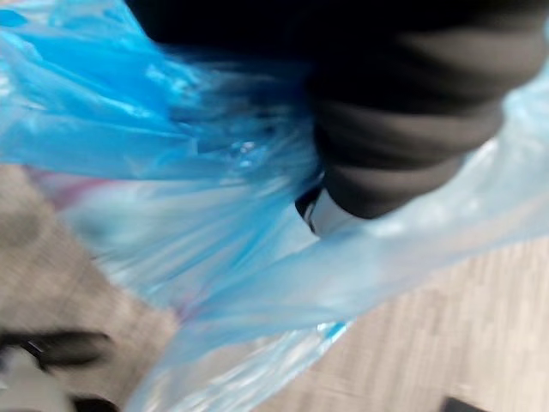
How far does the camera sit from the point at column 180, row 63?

Approx. 6.7 cm

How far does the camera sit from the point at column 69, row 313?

Approx. 49.6 cm

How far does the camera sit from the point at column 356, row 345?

Approx. 86.7 cm

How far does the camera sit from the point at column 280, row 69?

Approx. 6.0 cm

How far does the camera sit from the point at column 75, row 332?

Approx. 49.7 cm

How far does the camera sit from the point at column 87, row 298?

Approx. 51.2 cm

